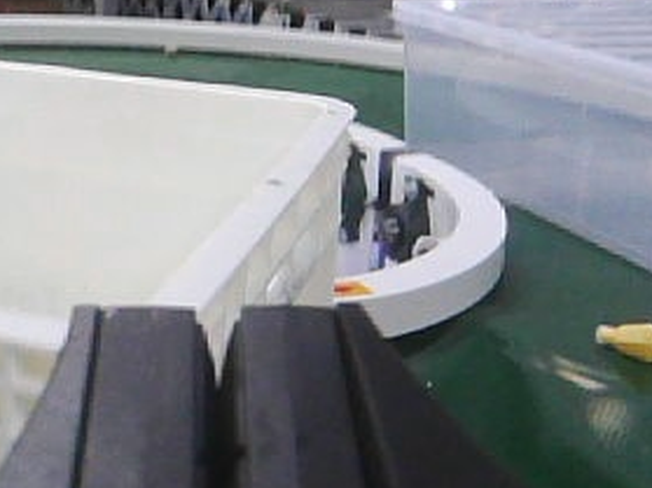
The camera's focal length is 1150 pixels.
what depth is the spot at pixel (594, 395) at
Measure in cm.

79.4 cm

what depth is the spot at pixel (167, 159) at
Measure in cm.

54.5 cm

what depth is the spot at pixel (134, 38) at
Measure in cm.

182.8 cm

